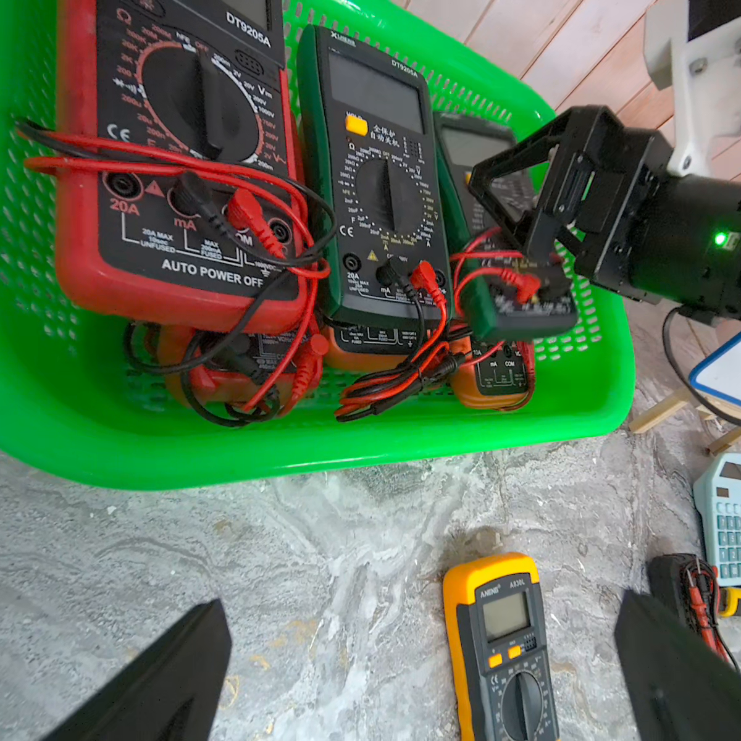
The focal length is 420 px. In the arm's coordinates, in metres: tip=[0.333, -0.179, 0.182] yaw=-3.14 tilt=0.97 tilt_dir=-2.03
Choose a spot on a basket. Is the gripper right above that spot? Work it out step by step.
Basket: pixel (224, 461)
Spot straight below the gripper: (254, 574)
Error right in the image: about -0.036 m
Error up in the image: about 0.040 m
Image right, in the arm's axes = (cos(yaw), sin(yaw)) = (cos(-3.14), sin(-3.14)) = (-1.000, -0.002)
Image up, in the arm's axes = (-sin(yaw), cos(yaw)) = (0.002, -1.000)
Move = error right * image right + error up * image up = -0.036 * (-1.000, -0.002) + 0.040 * (0.002, -1.000) = (0.036, -0.040) m
Target = tip + move = (0.333, -0.179) + (0.036, -0.040) = (0.369, -0.219) m
Distance to move = sqrt(0.036^2 + (-0.040)^2) = 0.054 m
Lined up (within 0.02 m)? 0.054 >= 0.02, so no
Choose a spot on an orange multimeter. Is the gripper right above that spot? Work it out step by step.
Orange multimeter: pixel (505, 640)
Spot straight below the gripper: (254, 574)
Error right in the image: about 0.155 m
Error up in the image: about -0.041 m
Image right, in the arm's axes = (cos(yaw), sin(yaw)) = (cos(-3.14), sin(-3.14)) = (-1.000, -0.002)
Image up, in the arm's axes = (-sin(yaw), cos(yaw)) = (0.002, -1.000)
Move = error right * image right + error up * image up = 0.155 * (-1.000, -0.002) + (-0.041) * (0.002, -1.000) = (-0.155, 0.041) m
Target = tip + move = (0.333, -0.179) + (-0.155, 0.041) = (0.178, -0.138) m
Distance to move = sqrt((-0.155)^2 + 0.041^2) = 0.160 m
Lined up (within 0.02 m)? 0.160 >= 0.02, so no
